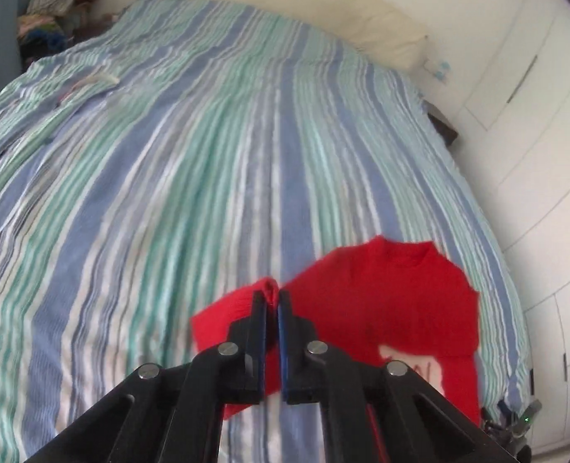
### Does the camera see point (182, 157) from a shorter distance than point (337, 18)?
Yes

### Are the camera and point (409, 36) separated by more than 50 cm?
Yes

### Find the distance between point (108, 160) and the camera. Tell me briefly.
About 35.0 cm from the camera.

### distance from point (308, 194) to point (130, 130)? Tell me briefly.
It comes to 36.7 cm.

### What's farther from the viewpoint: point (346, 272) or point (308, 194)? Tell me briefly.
It's point (308, 194).

